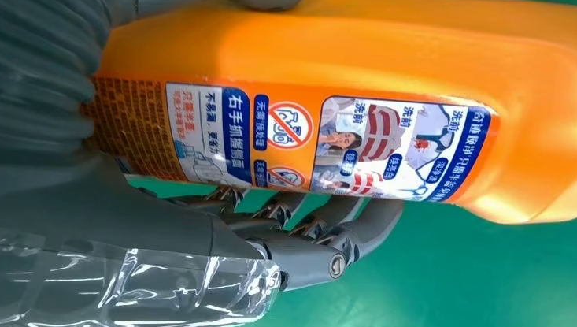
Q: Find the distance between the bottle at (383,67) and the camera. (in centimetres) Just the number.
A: 10.9
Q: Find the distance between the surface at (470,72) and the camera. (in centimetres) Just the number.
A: 10.9
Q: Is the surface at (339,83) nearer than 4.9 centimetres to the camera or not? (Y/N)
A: N
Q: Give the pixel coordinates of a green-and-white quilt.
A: green-and-white quilt not visible
